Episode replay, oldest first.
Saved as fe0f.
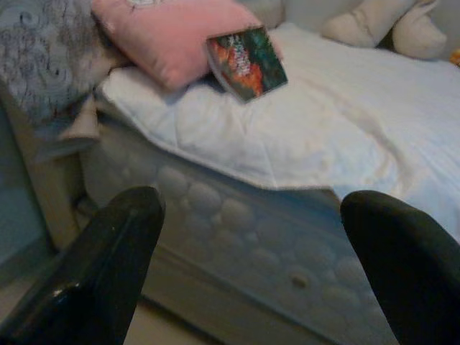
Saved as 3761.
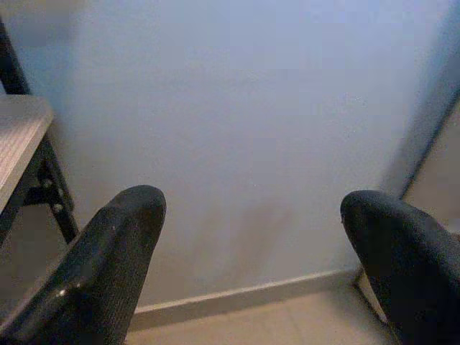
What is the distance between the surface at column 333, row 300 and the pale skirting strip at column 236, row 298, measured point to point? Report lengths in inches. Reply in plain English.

Straight-line distance, the surface at column 333, row 300 to the pale skirting strip at column 236, row 298: 11.9 inches.

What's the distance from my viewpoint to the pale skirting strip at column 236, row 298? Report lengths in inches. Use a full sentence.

Relative to the camera, the pale skirting strip at column 236, row 298 sits at a depth of 33.0 inches.

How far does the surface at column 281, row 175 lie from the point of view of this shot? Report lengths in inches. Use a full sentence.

In camera coordinates, the surface at column 281, row 175 has a depth of 23.5 inches.

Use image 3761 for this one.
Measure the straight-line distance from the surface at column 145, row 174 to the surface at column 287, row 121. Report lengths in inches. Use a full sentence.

The real-world distance between the surface at column 145, row 174 and the surface at column 287, row 121 is approximately 10.5 inches.

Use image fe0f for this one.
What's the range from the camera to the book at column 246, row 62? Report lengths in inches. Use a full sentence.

The book at column 246, row 62 sits 23.6 inches from the camera.

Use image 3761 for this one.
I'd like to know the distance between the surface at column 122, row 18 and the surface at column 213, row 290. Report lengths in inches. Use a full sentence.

Taking depth into account, the surface at column 122, row 18 and the surface at column 213, row 290 are 26.6 inches apart.

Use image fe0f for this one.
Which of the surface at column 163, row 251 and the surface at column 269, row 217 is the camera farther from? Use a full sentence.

Between the surface at column 163, row 251 and the surface at column 269, row 217, the object deeper in the scene is the surface at column 163, row 251.

